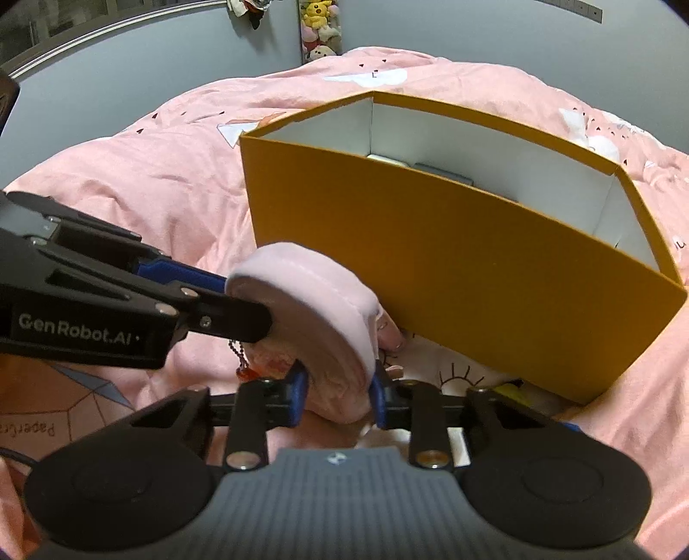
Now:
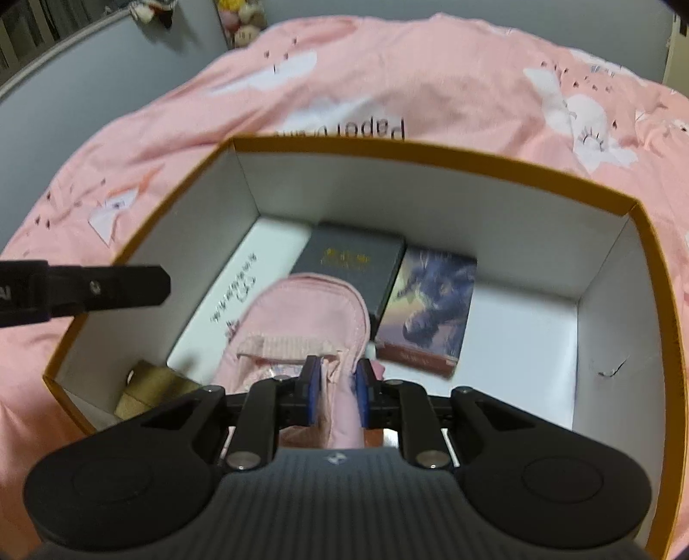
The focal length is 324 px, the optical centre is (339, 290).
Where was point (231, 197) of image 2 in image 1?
[361, 128]
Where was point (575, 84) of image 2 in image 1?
[598, 128]
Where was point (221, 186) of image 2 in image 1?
[359, 118]
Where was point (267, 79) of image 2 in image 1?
[367, 79]
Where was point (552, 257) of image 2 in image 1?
[568, 205]
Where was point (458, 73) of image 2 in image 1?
[514, 100]
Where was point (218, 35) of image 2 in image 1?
[295, 47]
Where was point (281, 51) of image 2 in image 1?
[373, 65]
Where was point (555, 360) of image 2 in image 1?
hidden
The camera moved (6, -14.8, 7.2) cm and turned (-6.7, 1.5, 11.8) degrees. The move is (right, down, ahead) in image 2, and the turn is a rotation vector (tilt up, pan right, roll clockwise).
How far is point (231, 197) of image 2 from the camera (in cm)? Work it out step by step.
Match in image 1: (361, 128)
Lens distortion: too large to triangulate
Depth by eye ≈ 23.9 cm
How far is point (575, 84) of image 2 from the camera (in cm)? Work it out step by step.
Match in image 1: (598, 128)
Lens distortion: too large to triangulate
Depth by eye ≈ 31.2 cm
